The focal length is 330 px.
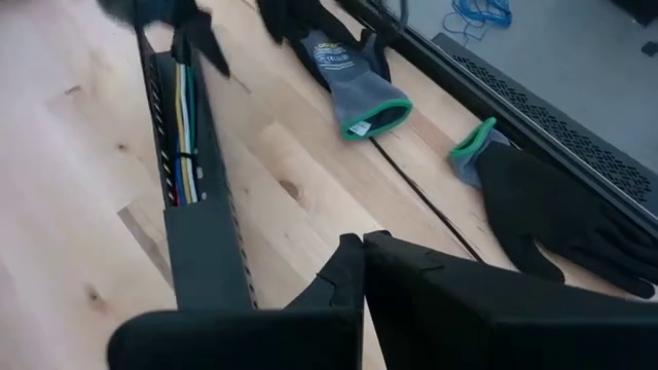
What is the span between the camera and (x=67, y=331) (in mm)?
265

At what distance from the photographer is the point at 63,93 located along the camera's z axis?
35.2cm

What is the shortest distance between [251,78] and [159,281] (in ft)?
0.760

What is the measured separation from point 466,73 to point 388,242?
0.348 metres

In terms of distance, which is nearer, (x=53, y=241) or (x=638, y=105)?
(x=53, y=241)

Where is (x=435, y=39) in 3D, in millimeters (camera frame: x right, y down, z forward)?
(257, -359, 811)

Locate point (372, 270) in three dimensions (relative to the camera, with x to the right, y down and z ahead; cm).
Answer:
(1.1, 2.1, 8.5)

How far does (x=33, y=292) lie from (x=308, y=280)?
0.748ft

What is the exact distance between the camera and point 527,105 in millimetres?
741

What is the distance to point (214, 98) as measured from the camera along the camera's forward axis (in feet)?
1.194

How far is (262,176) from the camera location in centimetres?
33.2

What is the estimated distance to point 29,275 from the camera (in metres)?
0.279

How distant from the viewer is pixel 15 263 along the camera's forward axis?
0.282m

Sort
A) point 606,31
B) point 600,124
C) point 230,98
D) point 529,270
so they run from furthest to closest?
point 606,31, point 600,124, point 230,98, point 529,270

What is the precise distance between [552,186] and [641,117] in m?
1.713

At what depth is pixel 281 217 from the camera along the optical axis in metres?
0.316

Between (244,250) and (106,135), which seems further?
(106,135)

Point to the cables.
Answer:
[184,122]
